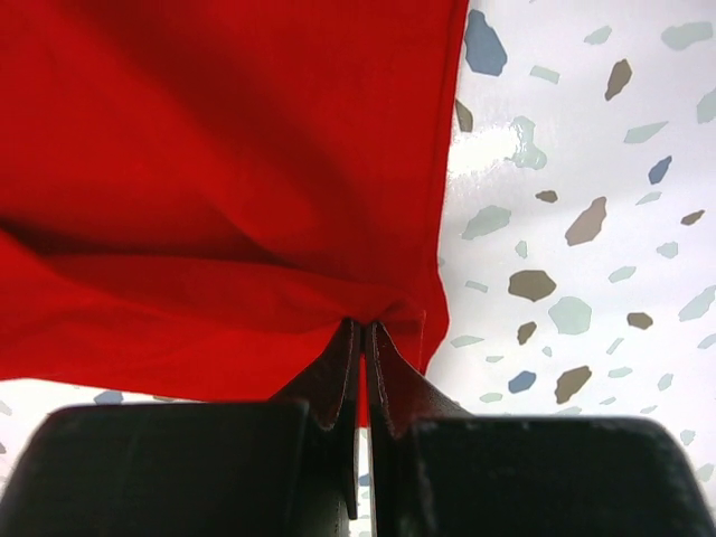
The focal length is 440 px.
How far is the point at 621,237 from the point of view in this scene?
0.595 ft

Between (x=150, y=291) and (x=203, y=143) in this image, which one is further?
(x=150, y=291)

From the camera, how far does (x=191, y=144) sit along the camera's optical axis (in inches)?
5.98

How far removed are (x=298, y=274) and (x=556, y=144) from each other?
0.361 ft

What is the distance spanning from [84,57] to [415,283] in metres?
0.140

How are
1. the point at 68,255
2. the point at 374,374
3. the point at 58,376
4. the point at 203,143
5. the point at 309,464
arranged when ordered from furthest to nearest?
the point at 58,376 → the point at 68,255 → the point at 203,143 → the point at 374,374 → the point at 309,464

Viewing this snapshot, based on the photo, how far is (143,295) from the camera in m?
0.175

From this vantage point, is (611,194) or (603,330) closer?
(611,194)

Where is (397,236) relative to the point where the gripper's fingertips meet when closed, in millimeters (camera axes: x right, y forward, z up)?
(14, 26, 33)

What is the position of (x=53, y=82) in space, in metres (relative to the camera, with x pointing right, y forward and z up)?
(-0.106, 0.146, 0.065)

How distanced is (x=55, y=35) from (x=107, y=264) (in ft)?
0.265

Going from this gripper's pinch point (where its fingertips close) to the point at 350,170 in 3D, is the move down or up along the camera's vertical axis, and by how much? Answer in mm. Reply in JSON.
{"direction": "up", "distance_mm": 57}

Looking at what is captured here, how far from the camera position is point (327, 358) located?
0.105m

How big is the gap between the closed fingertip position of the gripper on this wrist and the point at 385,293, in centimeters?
3.0

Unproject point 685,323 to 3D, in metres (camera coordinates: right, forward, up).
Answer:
(0.149, 0.204, -0.023)

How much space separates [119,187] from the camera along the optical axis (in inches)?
6.46

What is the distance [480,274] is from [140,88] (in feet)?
0.476

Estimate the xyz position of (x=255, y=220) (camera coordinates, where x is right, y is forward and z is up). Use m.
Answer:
(-0.042, 0.165, 0.020)

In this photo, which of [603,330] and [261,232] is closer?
[261,232]

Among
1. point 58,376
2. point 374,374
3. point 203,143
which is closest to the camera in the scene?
point 374,374

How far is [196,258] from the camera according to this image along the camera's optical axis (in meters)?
0.176

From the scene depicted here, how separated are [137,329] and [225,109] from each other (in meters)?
0.100

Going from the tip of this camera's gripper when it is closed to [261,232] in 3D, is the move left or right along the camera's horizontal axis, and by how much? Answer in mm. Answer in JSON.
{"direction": "left", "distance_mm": 39}

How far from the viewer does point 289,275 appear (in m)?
0.176

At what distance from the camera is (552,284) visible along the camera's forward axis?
0.631ft

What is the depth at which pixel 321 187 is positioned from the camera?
0.538 feet

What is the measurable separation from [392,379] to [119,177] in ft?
0.440
